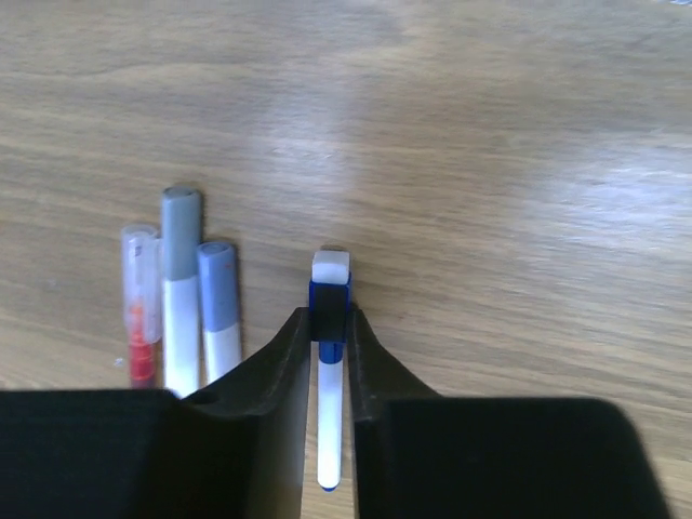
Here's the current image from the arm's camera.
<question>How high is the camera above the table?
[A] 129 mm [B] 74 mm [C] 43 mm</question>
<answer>A</answer>
